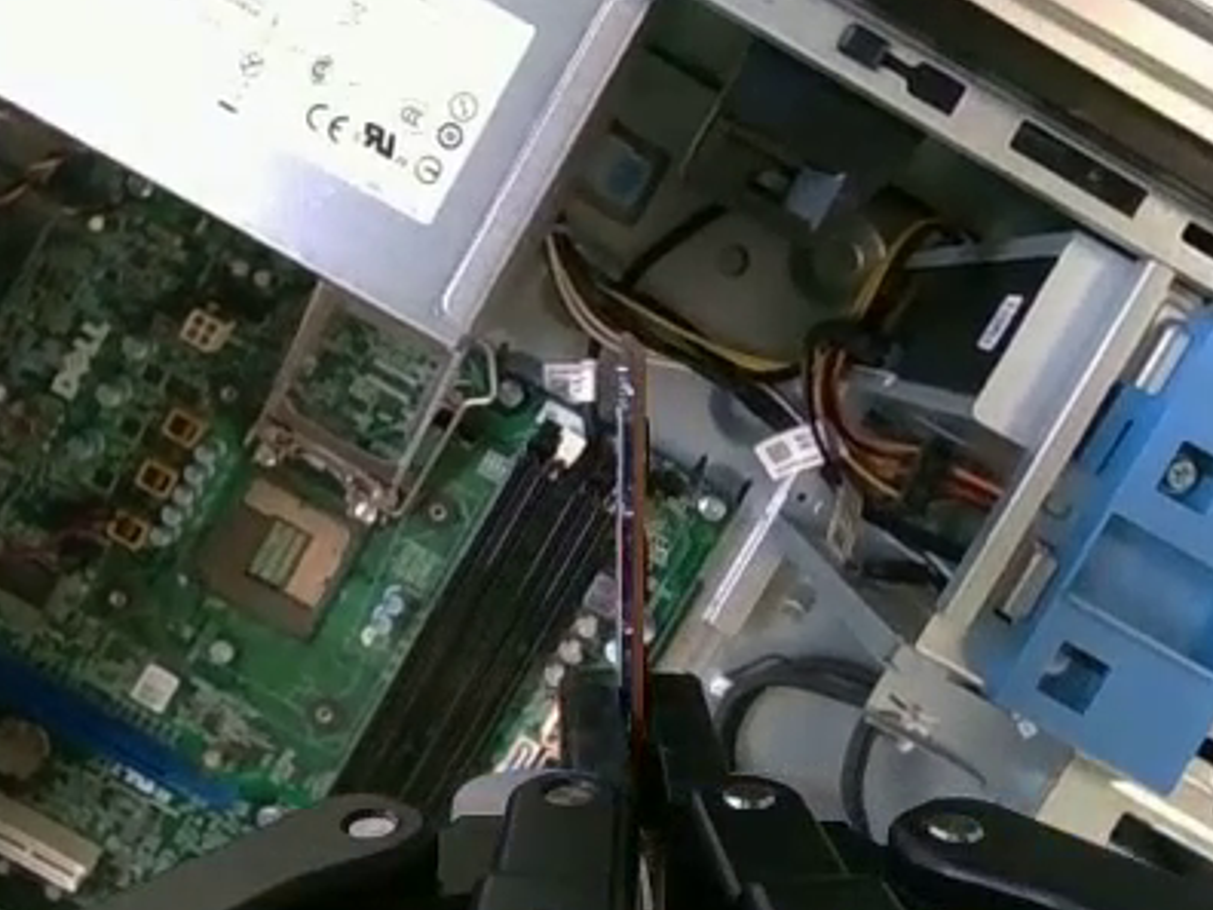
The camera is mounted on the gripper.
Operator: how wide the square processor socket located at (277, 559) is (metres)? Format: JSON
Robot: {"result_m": 0.042}
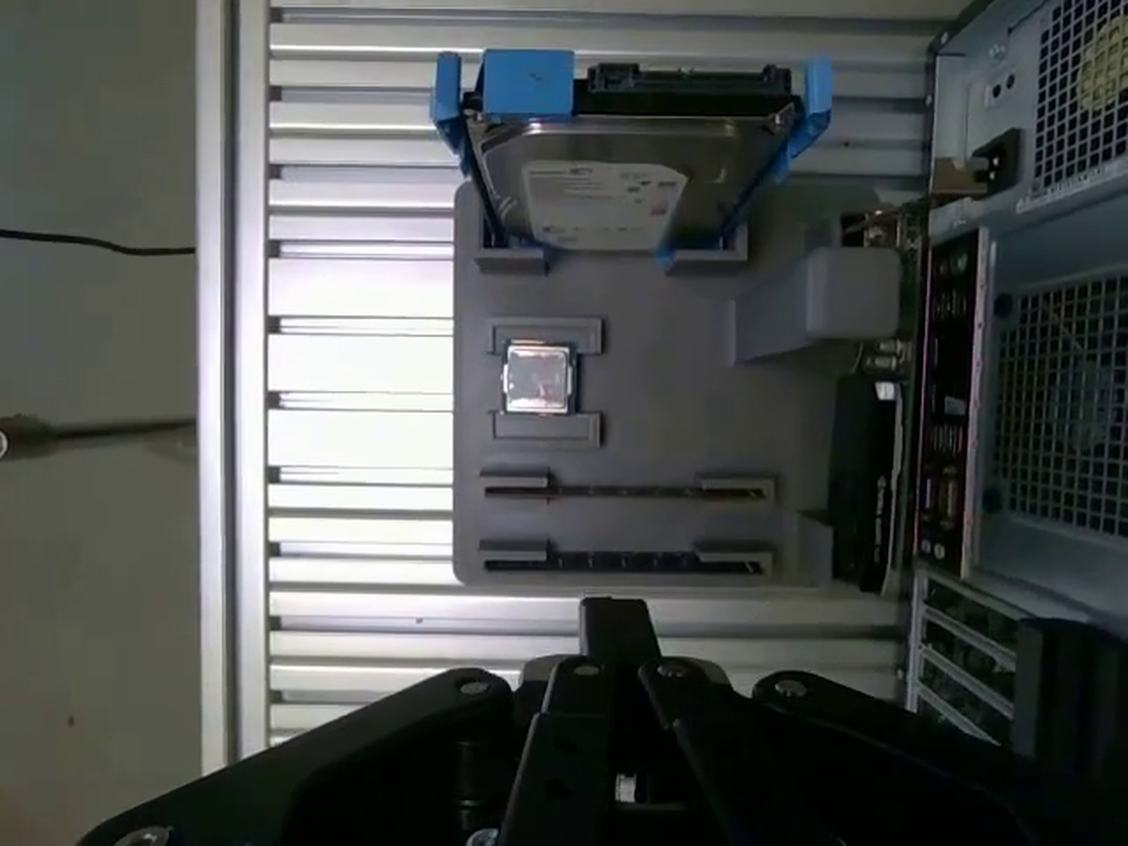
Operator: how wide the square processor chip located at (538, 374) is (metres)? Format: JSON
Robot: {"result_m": 0.035}
